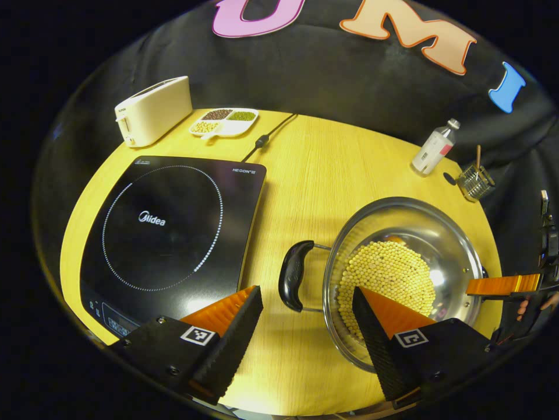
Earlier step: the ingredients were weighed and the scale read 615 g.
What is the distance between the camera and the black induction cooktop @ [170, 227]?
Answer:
The depth is 20.9 centimetres.
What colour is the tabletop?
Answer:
Light yellow
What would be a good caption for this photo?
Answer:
A robot gripper reaches over a table with an induction cooktop and a metal pan of small yellow pieces.
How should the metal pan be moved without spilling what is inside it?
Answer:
Grip it firmly by its handle and keep it level while moving it slowly.
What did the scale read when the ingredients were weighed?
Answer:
The scale read 615 g.
